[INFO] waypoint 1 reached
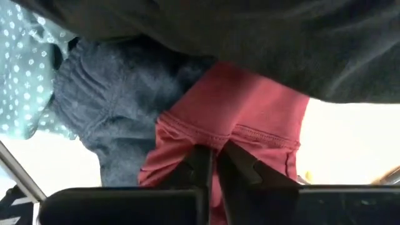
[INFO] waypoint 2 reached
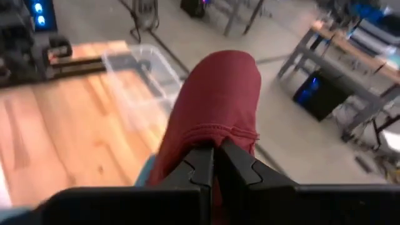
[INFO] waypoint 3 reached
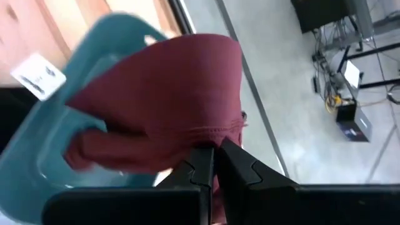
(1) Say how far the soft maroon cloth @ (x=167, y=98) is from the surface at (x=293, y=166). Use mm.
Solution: 2253
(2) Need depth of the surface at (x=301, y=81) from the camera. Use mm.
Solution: 2302
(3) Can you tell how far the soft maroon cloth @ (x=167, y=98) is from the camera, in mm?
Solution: 113
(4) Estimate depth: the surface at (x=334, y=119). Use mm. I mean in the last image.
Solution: 2637
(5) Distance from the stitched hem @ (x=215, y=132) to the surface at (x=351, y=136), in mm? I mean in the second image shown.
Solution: 3015
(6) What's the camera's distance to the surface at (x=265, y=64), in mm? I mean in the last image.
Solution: 1972
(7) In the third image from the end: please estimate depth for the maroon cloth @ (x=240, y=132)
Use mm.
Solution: 109
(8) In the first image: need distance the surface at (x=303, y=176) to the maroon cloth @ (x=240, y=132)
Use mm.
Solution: 181
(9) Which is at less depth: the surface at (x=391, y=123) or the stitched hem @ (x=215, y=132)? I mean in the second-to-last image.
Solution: stitched hem @ (x=215, y=132)
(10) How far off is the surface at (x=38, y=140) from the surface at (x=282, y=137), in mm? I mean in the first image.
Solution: 225
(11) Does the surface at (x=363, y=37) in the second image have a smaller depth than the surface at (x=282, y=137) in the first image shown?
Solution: nope
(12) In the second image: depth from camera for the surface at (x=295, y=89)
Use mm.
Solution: 2820
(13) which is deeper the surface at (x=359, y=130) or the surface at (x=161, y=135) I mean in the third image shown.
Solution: surface at (x=359, y=130)
